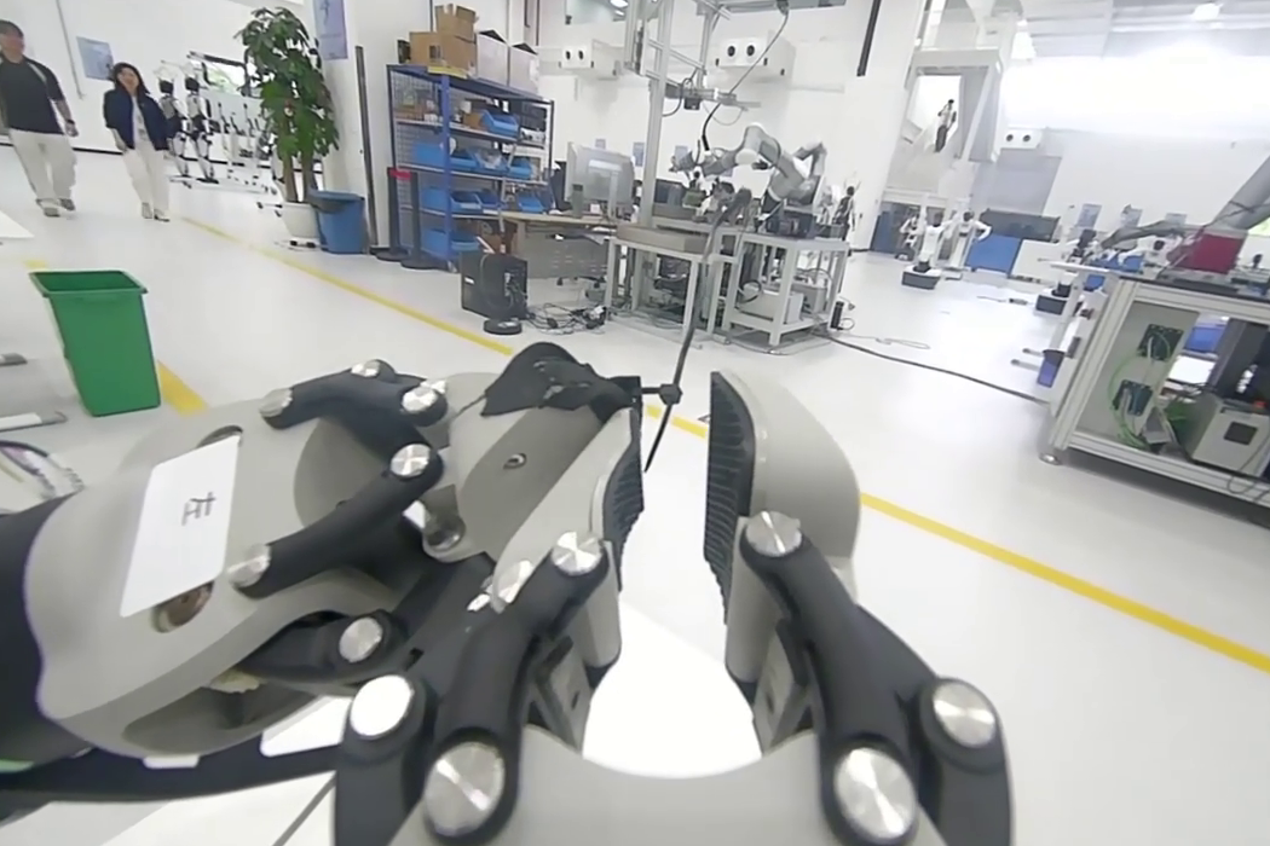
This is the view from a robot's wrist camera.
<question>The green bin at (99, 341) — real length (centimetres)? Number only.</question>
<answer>50.5</answer>
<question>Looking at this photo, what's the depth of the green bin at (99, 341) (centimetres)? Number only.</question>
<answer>184.2</answer>
